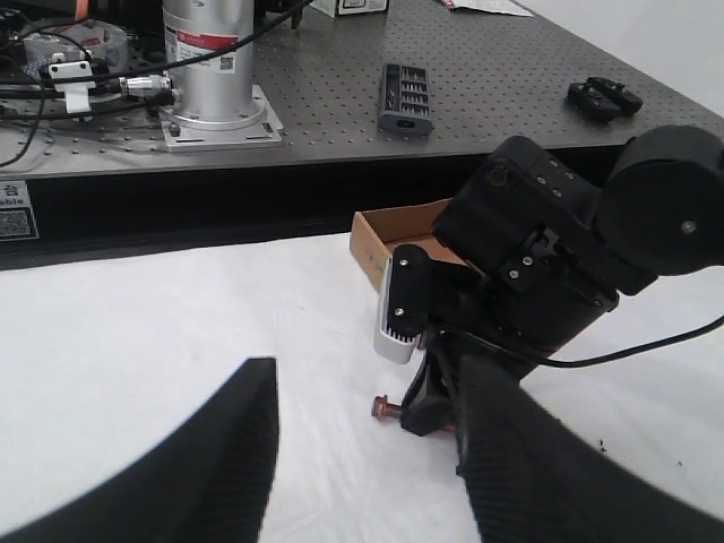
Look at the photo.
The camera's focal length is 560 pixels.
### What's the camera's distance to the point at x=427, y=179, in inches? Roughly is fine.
Around 27 inches.

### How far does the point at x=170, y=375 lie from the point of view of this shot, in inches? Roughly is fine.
Around 17 inches.

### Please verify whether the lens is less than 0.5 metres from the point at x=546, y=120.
No.

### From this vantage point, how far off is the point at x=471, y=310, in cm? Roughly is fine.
Around 32 centimetres.

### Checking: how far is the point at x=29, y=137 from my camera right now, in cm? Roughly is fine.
Around 54 centimetres.

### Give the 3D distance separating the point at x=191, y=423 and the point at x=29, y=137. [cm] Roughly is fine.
Around 55 centimetres.

